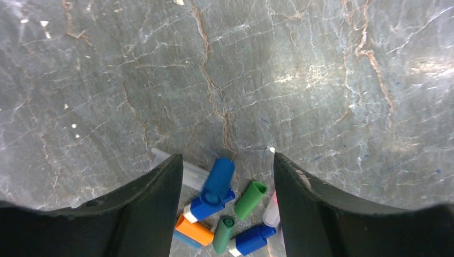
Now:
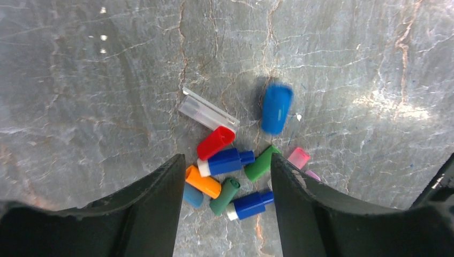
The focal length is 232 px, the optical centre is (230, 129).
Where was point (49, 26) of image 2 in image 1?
[34, 128]
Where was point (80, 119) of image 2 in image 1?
[80, 190]
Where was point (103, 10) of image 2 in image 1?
[66, 106]
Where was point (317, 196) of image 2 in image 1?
on the gripper
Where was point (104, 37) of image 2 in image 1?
[74, 125]
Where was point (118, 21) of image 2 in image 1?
[79, 110]
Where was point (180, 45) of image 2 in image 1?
[134, 116]
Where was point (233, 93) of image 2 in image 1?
[197, 143]
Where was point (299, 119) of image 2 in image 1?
[273, 151]
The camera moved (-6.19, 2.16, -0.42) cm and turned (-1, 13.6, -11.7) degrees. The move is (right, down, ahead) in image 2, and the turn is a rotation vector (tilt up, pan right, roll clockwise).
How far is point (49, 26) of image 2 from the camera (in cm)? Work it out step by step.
In image 1: (34, 128)
Lens distortion: small
Corrected for the turn = (34, 128) rotated by (1, -13.6, 11.7) degrees = (-80, 65)
Parallax in x = -80 − 49 = -129 px
Pixels from centre = -80 − 230 = -310 px
Depth = (focal length × move right − pixels from centre × move ahead) ÷ parallax = (232 × (-6.19) − (-310) × (-0.42)) ÷ (-129) = (-1436.08 − 130.2) ÷ (-129) = -1566.28 ÷ (-129) = 12.1 cm
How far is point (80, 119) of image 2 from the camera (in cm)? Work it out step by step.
In image 1: (80, 190)
Lens distortion: small
Corrected for the turn = (80, 190) rotated by (1, -13.6, 11.7) degrees = (-25, 154)
Parallax in x = -25 − 80 = -105 px
Pixels from centre = -25 − 230 = -255 px
Depth = (focal length × move right − pixels from centre × move ahead) ÷ parallax = (232 × (-6.19) − (-255) × (-0.42)) ÷ (-105) = (-1436.08 − 107.1) ÷ (-105) = -1543.18 ÷ (-105) = 14.7 cm
